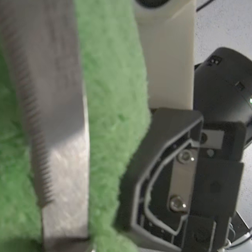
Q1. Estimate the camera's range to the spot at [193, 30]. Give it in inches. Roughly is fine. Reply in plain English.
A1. Measured from the camera, the spot at [193, 30] is 6 inches away.

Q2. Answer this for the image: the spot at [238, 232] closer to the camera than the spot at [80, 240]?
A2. Nope.

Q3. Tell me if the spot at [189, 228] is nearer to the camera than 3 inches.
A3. Nope.

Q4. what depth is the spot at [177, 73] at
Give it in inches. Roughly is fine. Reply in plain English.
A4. The z-distance from the camera to the spot at [177, 73] is 6 inches.

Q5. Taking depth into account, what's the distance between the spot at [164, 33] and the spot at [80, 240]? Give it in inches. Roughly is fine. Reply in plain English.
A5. As the crow flies, the spot at [164, 33] to the spot at [80, 240] is 4 inches.

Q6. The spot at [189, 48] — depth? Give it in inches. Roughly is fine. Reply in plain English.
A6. The spot at [189, 48] is at a depth of 6 inches.

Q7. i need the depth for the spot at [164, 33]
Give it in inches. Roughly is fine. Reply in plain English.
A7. Relative to the camera, the spot at [164, 33] sits at a depth of 6 inches.

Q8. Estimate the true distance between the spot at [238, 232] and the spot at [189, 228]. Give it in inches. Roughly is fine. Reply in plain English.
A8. The straight-line distance between the spot at [238, 232] and the spot at [189, 228] is 8 inches.

